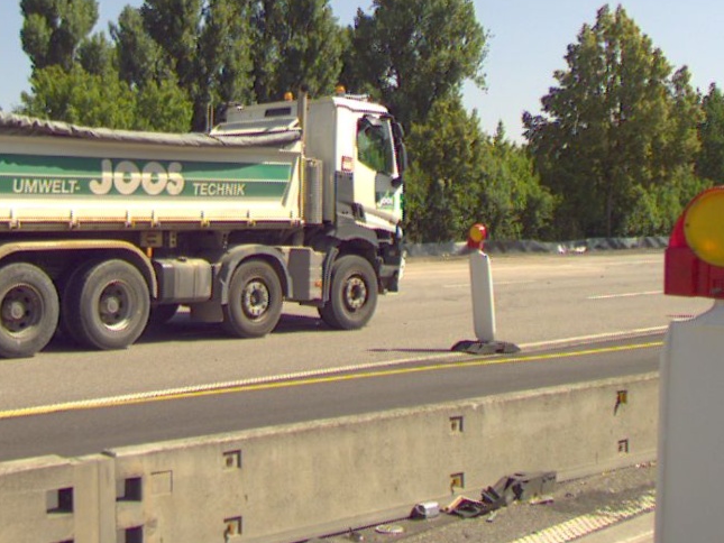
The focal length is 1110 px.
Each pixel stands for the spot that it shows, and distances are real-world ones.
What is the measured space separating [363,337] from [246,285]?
5.64 feet

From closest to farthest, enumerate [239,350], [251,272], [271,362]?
[271,362], [239,350], [251,272]

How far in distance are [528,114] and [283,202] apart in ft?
160

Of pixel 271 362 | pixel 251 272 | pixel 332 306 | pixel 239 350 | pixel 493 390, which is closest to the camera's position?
pixel 493 390

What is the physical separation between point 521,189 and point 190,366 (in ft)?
145

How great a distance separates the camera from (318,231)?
16647 millimetres

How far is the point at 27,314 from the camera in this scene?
12457 mm

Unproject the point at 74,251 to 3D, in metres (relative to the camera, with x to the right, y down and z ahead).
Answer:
(-3.56, -0.22, 13.55)

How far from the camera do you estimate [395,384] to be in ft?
35.1

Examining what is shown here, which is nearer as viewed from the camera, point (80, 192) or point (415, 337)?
point (80, 192)

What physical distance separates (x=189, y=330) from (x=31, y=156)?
13.2 feet

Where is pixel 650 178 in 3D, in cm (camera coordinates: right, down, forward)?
(1511, -490, 6424)

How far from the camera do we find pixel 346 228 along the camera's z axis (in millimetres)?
16280

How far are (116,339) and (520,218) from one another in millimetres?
46156

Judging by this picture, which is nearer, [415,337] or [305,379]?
[305,379]

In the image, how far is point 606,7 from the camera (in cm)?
6247

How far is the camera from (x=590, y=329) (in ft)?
57.0

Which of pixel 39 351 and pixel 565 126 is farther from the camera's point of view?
pixel 565 126

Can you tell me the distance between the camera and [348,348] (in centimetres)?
1401

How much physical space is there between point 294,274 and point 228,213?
67.2 inches

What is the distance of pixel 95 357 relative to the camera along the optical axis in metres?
12.2

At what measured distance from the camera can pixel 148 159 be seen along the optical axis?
1339 centimetres

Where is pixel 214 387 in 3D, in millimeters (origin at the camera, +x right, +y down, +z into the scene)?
(-1368, 1053, 10424)
